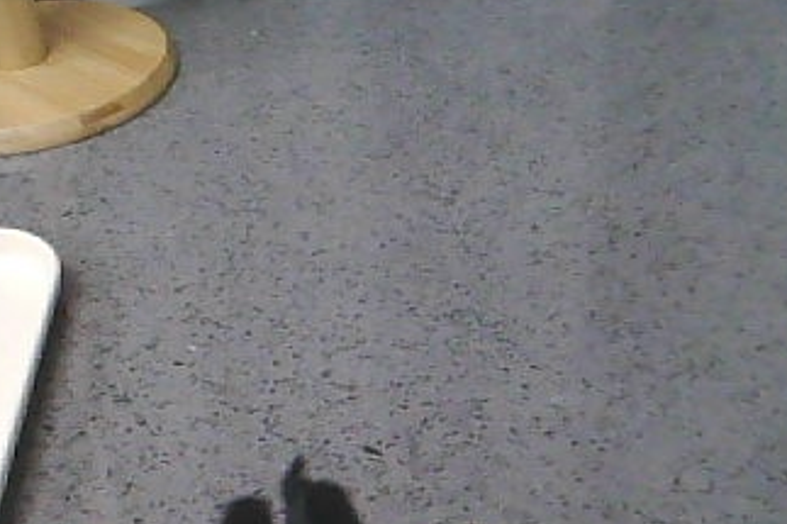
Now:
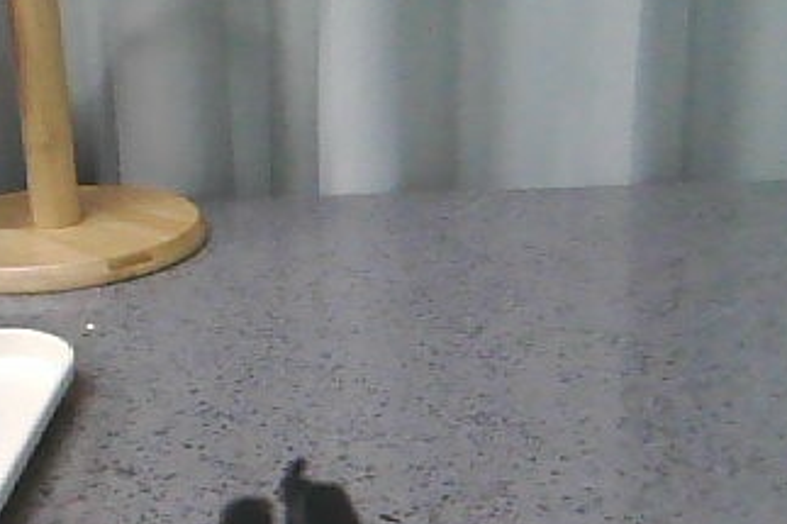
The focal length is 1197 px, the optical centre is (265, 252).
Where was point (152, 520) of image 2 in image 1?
[151, 460]
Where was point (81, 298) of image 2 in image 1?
[57, 159]
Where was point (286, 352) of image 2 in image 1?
[265, 230]
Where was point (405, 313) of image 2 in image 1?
[381, 171]
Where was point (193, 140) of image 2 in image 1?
out of view
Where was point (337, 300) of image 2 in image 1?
[313, 156]
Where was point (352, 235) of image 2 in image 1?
[324, 57]
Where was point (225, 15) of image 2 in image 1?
out of view
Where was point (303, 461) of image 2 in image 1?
[289, 381]
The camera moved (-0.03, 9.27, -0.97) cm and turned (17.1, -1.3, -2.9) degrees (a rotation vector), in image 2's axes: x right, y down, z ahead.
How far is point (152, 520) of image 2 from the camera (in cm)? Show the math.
Same point in image 1: (151, 460)
Lens distortion: small
Without the rotation = (151, 460) rotated by (-17.1, 1.3, 2.9) degrees = (147, 853)
Parallax in y = 853 - 520 = 333 px
Pixels from centre = 853 - 252 = 601 px
Depth = (focal length * move down - pixels from centre * move ahead) / parallax = (1197 * 9.27 - 601 * (-0.97)) / 333 = (11096.19 - (-582.97)) / 333 = 11679.16 / 333 = 35.1 cm
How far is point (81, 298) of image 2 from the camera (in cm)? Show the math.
Same point in image 1: (57, 159)
Lens distortion: small
Without the rotation = (57, 159) rotated by (-17.1, 1.3, 2.9) degrees = (77, 510)
Parallax in y = 510 - 298 = 212 px
Pixels from centre = 510 - 252 = 258 px
Depth = (focal length * move down - pixels from centre * move ahead) / parallax = (1197 * 9.27 - 258 * (-0.97)) / 212 = (11096.19 - (-250.26)) / 212 = 11346.45 / 212 = 53.5 cm
